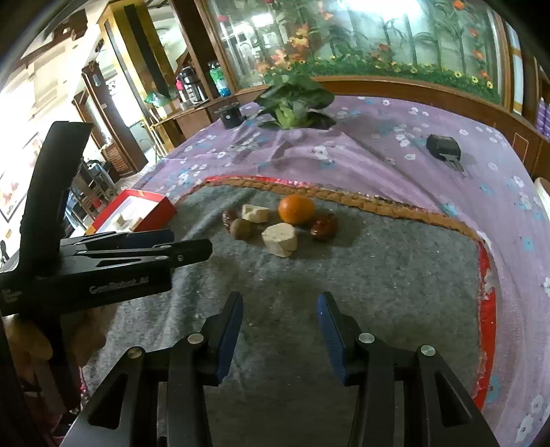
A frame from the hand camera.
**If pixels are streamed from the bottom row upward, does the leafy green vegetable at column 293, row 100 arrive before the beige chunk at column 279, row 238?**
No

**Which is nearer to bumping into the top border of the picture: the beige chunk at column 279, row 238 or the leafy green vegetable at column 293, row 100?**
The leafy green vegetable

